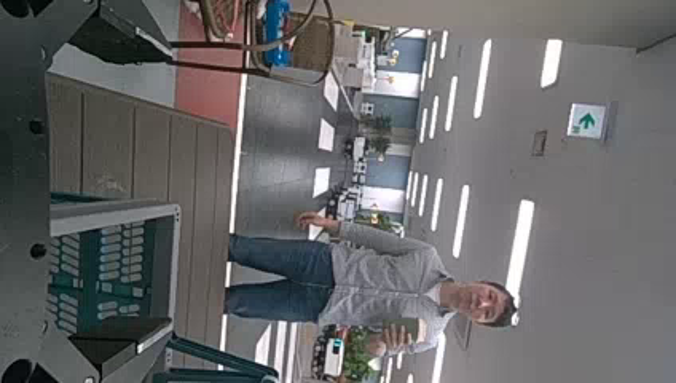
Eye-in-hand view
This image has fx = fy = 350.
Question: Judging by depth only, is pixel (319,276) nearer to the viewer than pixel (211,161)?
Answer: No.

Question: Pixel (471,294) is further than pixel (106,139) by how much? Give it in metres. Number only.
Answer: 1.002

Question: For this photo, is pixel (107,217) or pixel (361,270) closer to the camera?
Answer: pixel (107,217)

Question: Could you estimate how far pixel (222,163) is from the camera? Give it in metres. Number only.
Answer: 0.757

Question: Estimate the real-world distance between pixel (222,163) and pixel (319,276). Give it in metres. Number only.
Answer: 0.969

